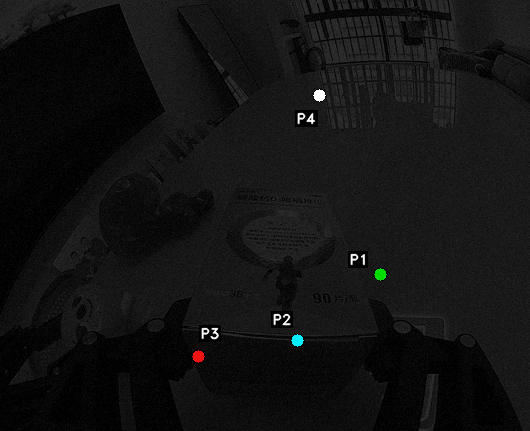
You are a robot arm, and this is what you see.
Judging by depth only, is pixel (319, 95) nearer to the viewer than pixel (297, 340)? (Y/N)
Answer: N
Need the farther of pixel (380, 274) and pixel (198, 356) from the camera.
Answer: Pixel (380, 274)
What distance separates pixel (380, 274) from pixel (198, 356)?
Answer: 6.3 in
